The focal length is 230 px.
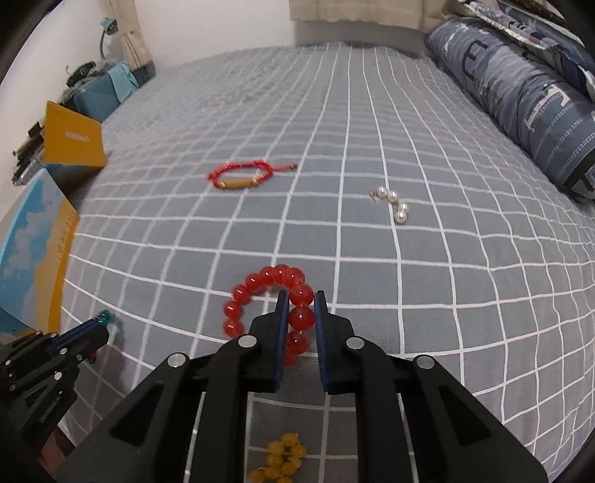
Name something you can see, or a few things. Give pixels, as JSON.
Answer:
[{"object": "red cord bracelet", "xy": [242, 176]}, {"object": "red round-bead bracelet", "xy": [267, 297]}]

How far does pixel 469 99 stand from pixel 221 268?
2.706ft

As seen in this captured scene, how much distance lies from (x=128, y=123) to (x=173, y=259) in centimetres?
72.3

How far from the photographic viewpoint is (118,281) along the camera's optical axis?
0.576 feet

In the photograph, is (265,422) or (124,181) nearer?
(265,422)

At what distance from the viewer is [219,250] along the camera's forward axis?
0.624 ft

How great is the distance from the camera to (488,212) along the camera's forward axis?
0.643ft

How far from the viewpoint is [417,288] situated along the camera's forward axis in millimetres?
159

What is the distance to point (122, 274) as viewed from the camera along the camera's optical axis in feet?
0.589

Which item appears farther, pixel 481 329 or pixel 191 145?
pixel 191 145

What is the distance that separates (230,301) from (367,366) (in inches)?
4.78

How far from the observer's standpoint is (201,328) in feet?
0.495

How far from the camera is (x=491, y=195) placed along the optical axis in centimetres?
21.1

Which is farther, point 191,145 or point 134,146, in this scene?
point 134,146

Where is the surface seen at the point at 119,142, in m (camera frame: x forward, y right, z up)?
(0.435, -0.512, 0.275)

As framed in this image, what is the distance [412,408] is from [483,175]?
1.053 ft

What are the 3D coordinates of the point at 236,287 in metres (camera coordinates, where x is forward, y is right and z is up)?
(0.162, -0.050, -0.034)

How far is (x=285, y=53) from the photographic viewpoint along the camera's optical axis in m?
0.698
